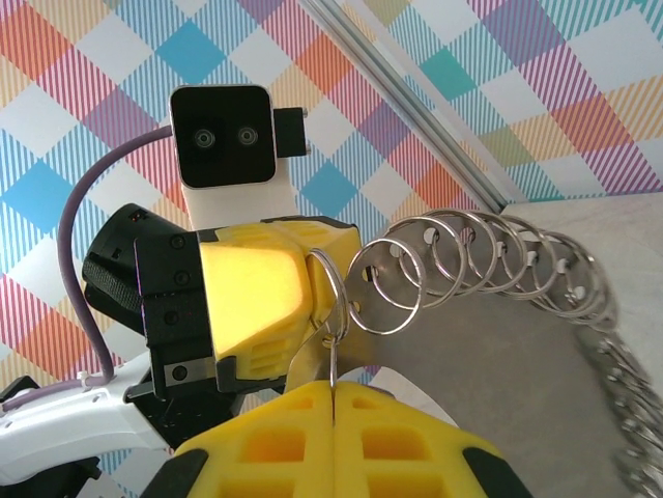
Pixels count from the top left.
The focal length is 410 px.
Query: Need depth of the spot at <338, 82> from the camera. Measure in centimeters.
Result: 80.2 cm
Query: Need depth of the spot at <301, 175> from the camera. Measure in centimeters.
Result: 78.8 cm
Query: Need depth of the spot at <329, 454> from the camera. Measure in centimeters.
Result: 6.1 cm
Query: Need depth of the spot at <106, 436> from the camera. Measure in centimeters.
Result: 29.6 cm
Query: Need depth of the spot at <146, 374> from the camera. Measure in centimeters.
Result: 30.4 cm
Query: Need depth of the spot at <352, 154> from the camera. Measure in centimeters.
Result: 81.7 cm
